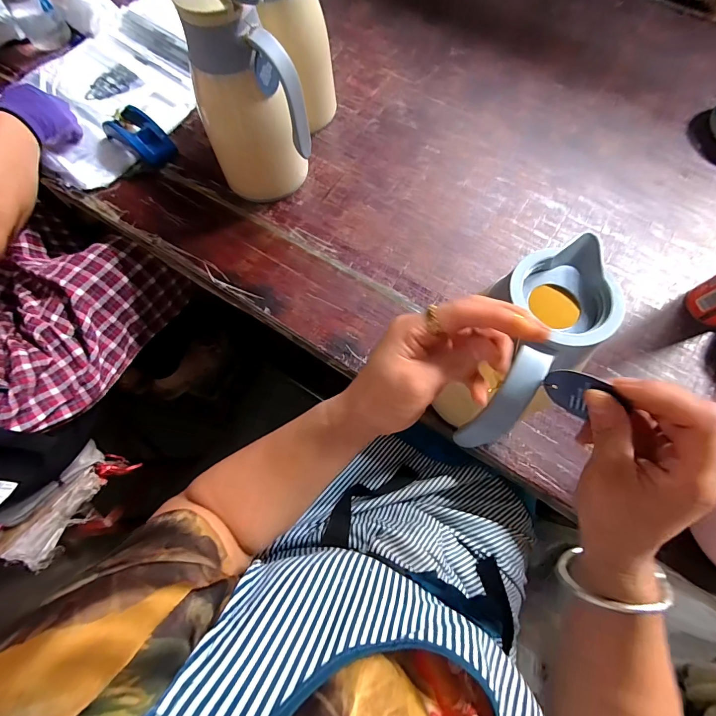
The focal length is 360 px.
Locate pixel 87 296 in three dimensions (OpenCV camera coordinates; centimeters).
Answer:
(-44.7, -10.1, 60.3)

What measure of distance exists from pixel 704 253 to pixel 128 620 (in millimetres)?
793

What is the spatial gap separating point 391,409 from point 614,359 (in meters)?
0.41

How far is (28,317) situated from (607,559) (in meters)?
0.82

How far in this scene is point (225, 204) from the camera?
1.999 feet

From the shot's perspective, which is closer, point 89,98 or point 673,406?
point 673,406

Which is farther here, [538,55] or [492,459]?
[538,55]

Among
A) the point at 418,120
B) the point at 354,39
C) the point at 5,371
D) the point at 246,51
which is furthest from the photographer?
the point at 354,39

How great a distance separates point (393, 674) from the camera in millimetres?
216

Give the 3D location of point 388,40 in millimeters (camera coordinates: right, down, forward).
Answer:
(62, -641, 736)

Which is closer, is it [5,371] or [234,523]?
[234,523]

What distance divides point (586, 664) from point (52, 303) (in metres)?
0.83

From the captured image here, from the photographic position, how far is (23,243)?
0.68 meters

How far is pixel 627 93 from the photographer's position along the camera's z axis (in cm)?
65.1

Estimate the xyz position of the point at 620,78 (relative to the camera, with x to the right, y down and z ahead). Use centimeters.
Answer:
(47.5, -50.4, 65.9)

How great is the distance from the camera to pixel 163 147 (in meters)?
0.63

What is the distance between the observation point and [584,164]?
61.4 centimetres

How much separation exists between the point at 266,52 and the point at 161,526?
0.50 m

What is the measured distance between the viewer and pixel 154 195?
630 mm

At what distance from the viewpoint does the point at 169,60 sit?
0.74 m

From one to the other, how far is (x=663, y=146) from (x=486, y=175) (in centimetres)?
31.0

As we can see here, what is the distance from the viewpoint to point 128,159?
0.65 metres

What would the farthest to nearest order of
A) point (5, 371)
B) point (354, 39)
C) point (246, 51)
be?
point (354, 39)
point (5, 371)
point (246, 51)
